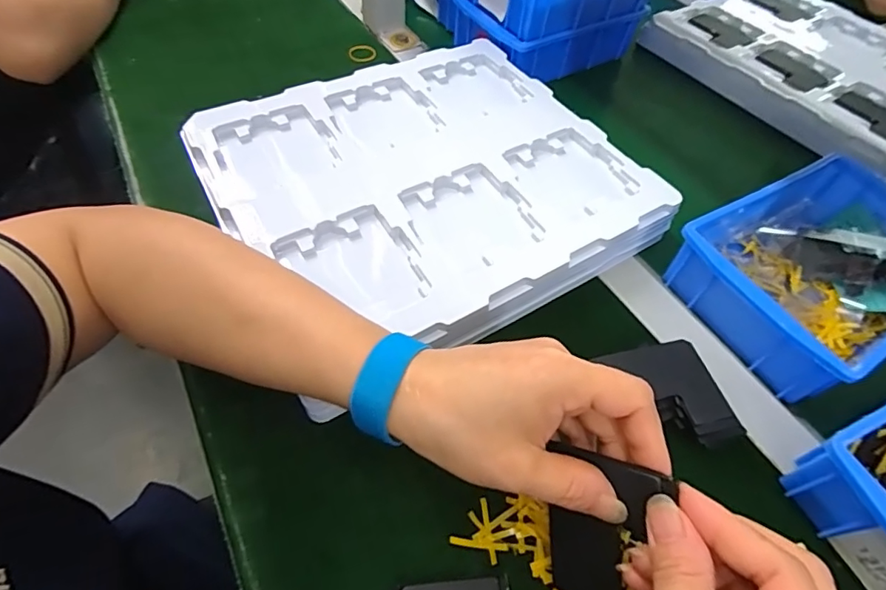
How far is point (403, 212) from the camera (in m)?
0.40
